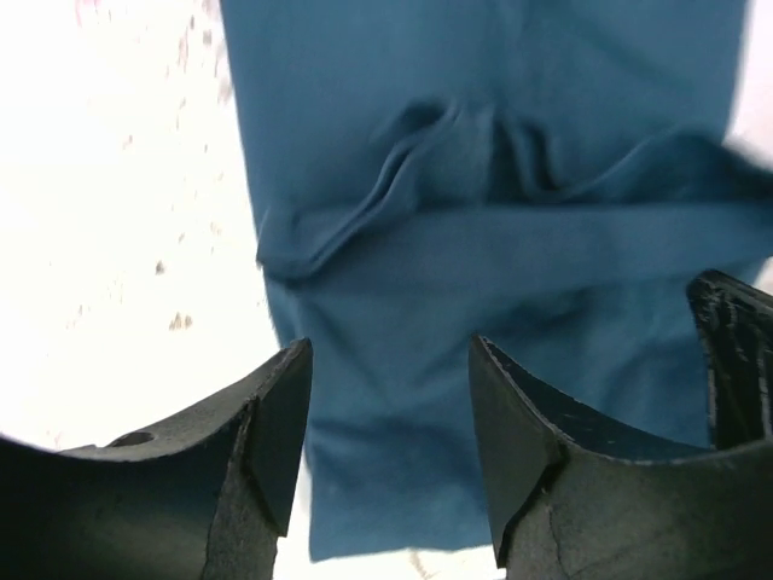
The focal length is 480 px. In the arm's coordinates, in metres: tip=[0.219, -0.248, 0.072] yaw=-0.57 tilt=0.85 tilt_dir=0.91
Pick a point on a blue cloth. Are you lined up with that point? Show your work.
Blue cloth: pixel (505, 169)
Going straight down, the gripper lands at: (378, 331)
Error right in the image ≈ 0.056 m
Error up in the image ≈ 0.069 m
Image right, in the arm's axes = (cos(yaw), sin(yaw)) = (cos(-0.57), sin(-0.57)) = (0.842, -0.540)
Image up, in the arm's axes = (-sin(yaw), cos(yaw)) = (0.540, 0.842)
Move = error right × image right + error up × image up = 0.056 × (0.842, -0.540) + 0.069 × (0.540, 0.842) = (0.084, 0.028) m
Goal = tip + move = (0.219, -0.248) + (0.084, 0.028) = (0.303, -0.220) m
Distance to move = √(0.084² + 0.028²) = 0.089 m
Lined up (within 0.02 m)? 0.089 ≥ 0.02, so no
